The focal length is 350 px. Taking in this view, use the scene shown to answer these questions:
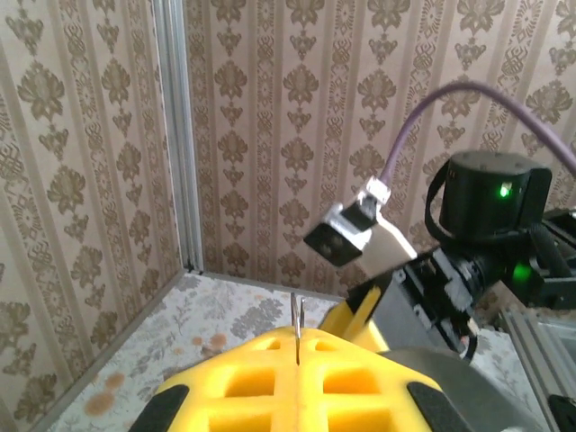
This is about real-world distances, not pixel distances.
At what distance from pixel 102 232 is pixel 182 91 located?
12.50 inches

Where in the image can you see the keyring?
(297, 315)

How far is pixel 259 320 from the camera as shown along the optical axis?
2.285 feet

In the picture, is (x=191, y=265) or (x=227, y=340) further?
(x=191, y=265)

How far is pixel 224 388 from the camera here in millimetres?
70

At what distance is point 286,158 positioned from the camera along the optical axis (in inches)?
28.72

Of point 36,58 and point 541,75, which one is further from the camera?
point 541,75

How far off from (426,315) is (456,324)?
0.068ft

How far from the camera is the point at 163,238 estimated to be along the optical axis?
0.785 metres

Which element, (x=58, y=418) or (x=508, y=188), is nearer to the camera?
(x=508, y=188)

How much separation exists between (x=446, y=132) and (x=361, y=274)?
1.158ft

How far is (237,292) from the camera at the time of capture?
30.37 inches

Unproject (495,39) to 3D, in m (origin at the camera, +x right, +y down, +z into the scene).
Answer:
(0.329, -0.286, 0.558)

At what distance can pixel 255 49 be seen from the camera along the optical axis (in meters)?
0.652

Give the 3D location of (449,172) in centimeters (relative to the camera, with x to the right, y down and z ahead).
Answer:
(12.6, -3.5, 27.8)

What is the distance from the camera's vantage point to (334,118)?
671mm

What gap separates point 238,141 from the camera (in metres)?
0.738

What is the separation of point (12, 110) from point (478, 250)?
52.7 centimetres
